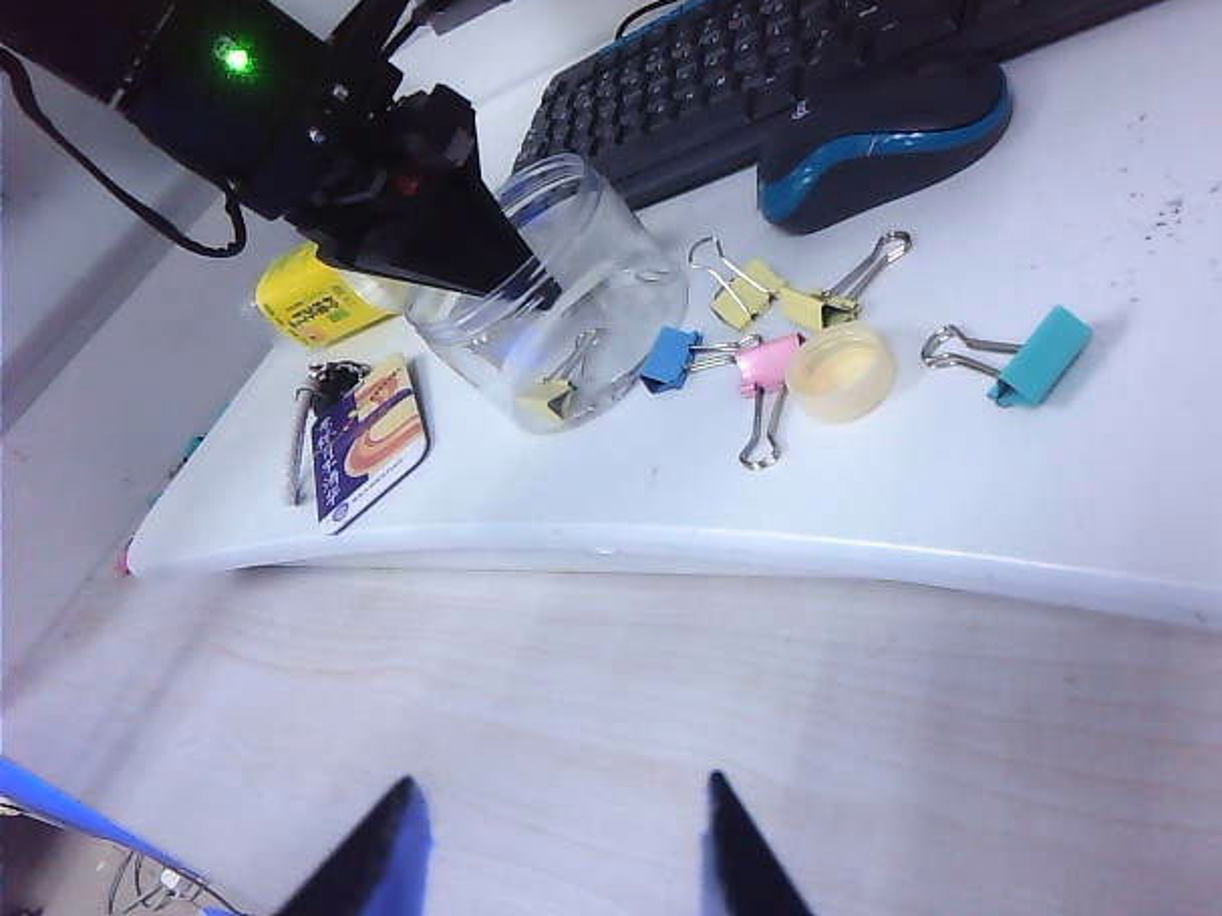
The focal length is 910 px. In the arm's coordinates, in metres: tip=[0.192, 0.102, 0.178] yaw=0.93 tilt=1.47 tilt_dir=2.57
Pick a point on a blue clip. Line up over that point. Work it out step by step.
Blue clip: pixel (673, 357)
Spot straight below the gripper: below the picture
Offset right in the picture: about -0.052 m
Offset up in the picture: about 0.239 m
Picture right, in the arm's axes = (cos(yaw), sin(yaw)) = (cos(0.93), sin(0.93)) = (0.598, 0.802)
Picture up, in the arm's axes = (-sin(yaw), cos(yaw)) = (-0.802, 0.598)
Move = offset right * picture right + offset up * picture up = -0.052 * (0.598, 0.802) + 0.239 * (-0.802, 0.598) = (-0.223, 0.101) m
New position = tip + move = (0.192, 0.102) + (-0.223, 0.101) = (-0.031, 0.203) m
Length of the move = sqrt((-0.223)^2 + 0.101^2) = 0.245 m
Lined up before the move (within 0.02 m)? 0.245 >= 0.02, so no
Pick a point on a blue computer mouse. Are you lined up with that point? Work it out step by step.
Blue computer mouse: pixel (886, 141)
Spot straight below the gripper: below the picture
Offset right in the picture: about 0.051 m
Offset up in the picture: about 0.263 m
Picture right, in the arm's axes = (cos(yaw), sin(yaw)) = (cos(0.93), sin(0.93)) = (0.598, 0.802)
Picture up, in the arm's axes = (-sin(yaw), cos(yaw)) = (-0.802, 0.598)
Move = offset right * picture right + offset up * picture up = 0.051 * (0.598, 0.802) + 0.263 * (-0.802, 0.598) = (-0.180, 0.198) m
New position = tip + move = (0.192, 0.102) + (-0.180, 0.198) = (0.012, 0.300) m
Length of the move = sqrt((-0.180)^2 + 0.198^2) = 0.268 m
Lined up (within 0.02 m)? 0.268 >= 0.02, so no
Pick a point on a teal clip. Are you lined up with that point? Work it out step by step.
Teal clip: pixel (1037, 357)
Spot straight below the gripper: below the picture
Offset right in the picture: about 0.061 m
Offset up in the picture: about 0.148 m
Picture right, in the arm's axes = (cos(yaw), sin(yaw)) = (cos(0.93), sin(0.93)) = (0.598, 0.802)
Picture up, in the arm's axes = (-sin(yaw), cos(yaw)) = (-0.802, 0.598)
Move = offset right * picture right + offset up * picture up = 0.061 * (0.598, 0.802) + 0.148 * (-0.802, 0.598) = (-0.082, 0.137) m
New position = tip + move = (0.192, 0.102) + (-0.082, 0.137) = (0.110, 0.239) m
Length of the move = sqrt((-0.082)^2 + 0.137^2) = 0.160 m
Lined up (within 0.02 m)? 0.160 >= 0.02, so no
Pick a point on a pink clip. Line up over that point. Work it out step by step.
Pink clip: pixel (766, 369)
Spot straight below the gripper: below the picture
Offset right in the picture: about -0.016 m
Offset up in the picture: about 0.205 m
Picture right, in the arm's axes = (cos(yaw), sin(yaw)) = (cos(0.93), sin(0.93)) = (0.598, 0.802)
Picture up, in the arm's axes = (-sin(yaw), cos(yaw)) = (-0.802, 0.598)
Move = offset right * picture right + offset up * picture up = -0.016 * (0.598, 0.802) + 0.205 * (-0.802, 0.598) = (-0.174, 0.110) m
New position = tip + move = (0.192, 0.102) + (-0.174, 0.110) = (0.018, 0.212) m
Length of the move = sqrt((-0.174)^2 + 0.110^2) = 0.206 m
Lined up before the move (within 0.02 m)? 0.206 >= 0.02, so no
